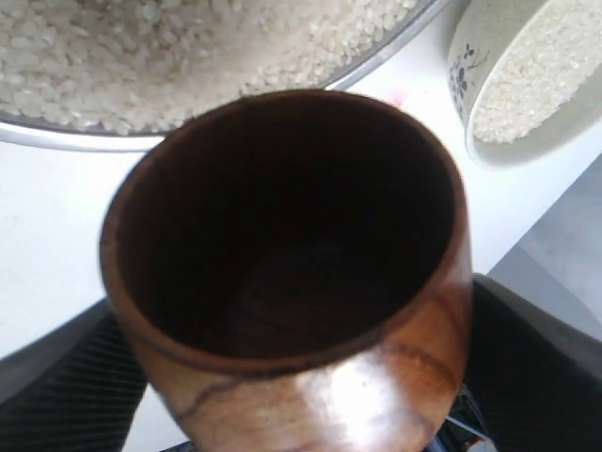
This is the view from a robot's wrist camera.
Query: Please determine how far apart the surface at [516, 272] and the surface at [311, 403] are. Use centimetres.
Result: Around 72.8 centimetres.
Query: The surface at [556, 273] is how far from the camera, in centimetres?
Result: 65.9 centimetres, roughly.
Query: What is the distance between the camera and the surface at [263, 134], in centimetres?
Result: I'd say 11.0 centimetres.
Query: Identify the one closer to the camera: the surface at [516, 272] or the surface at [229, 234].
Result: The surface at [229, 234], by the look of it.
